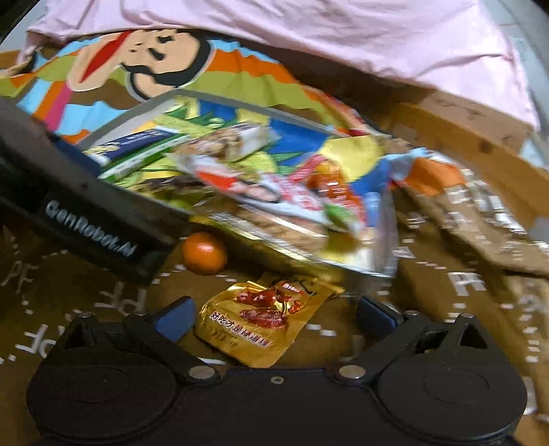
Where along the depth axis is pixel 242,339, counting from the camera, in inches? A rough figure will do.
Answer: 5in.
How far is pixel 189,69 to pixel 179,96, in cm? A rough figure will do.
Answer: Around 8cm, point to point.
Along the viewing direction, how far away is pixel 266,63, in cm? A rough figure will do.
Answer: That's 45cm.
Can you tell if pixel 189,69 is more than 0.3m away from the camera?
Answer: yep
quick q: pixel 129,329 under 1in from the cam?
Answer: nope
